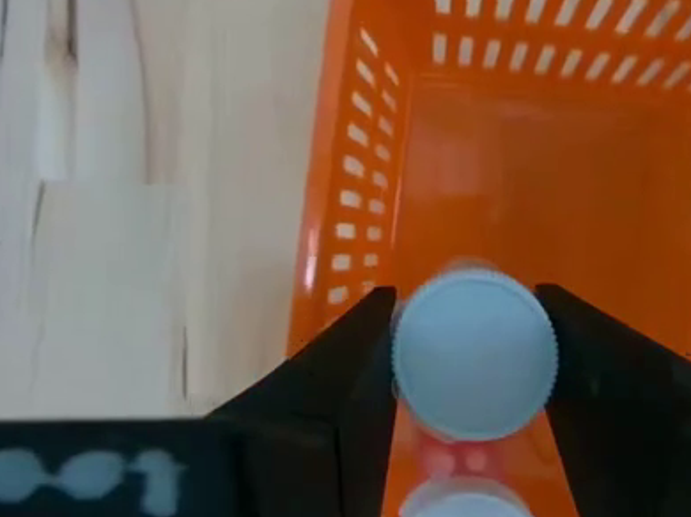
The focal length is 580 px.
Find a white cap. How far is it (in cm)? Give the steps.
Position in the image: (473, 333)
Opposite edges: (475, 270), (475, 439)
Span in pixels = 439 - 270 = 169 px
Physical span ~ 2.6 cm
Distance from the camera = focal length * physical span / span in pixels = 580 * 2.6 / 169 = 8.9 cm
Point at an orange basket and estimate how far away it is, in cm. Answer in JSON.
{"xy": [615, 117], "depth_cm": 16.5}
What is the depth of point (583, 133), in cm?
16.5
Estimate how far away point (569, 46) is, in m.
0.144
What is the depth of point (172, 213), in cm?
16.8
